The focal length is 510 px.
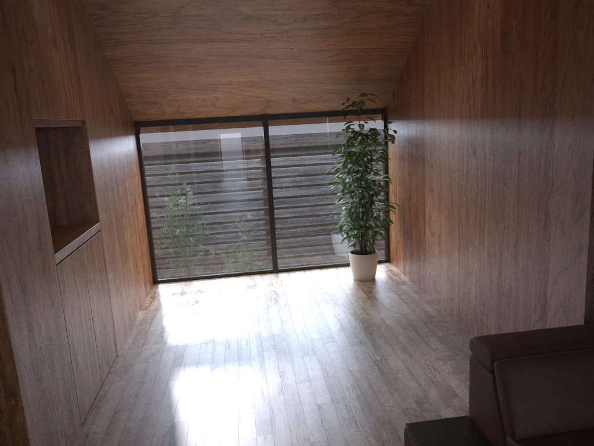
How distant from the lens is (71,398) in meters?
2.54

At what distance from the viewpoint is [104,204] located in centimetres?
346

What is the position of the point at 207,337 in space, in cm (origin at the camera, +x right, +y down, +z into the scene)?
(-70, 80, 369)

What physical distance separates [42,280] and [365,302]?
8.38 ft

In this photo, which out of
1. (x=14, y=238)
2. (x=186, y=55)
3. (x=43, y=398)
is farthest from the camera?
(x=186, y=55)

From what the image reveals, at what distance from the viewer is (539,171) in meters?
2.54

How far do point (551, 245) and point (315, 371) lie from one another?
1.50 metres

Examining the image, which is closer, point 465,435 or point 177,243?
point 465,435

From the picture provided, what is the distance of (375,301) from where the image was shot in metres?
4.22

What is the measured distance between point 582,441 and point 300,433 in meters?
1.23

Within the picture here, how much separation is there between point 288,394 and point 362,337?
0.86 metres

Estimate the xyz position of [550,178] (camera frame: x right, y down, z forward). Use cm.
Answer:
(117, -23, 246)

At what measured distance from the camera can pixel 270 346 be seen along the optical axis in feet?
11.4

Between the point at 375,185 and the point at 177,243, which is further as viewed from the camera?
the point at 177,243

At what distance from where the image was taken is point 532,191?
2614mm

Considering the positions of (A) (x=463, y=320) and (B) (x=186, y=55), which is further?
(B) (x=186, y=55)

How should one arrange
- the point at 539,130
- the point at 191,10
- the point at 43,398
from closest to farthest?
1. the point at 43,398
2. the point at 539,130
3. the point at 191,10

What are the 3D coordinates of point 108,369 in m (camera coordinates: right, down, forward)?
(-1.24, 0.90, 3.24)

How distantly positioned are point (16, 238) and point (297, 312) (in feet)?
7.74

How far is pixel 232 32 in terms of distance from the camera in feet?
12.4

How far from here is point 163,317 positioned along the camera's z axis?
410cm

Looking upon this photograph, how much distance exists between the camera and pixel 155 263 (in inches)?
197

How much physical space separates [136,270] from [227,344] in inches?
47.7
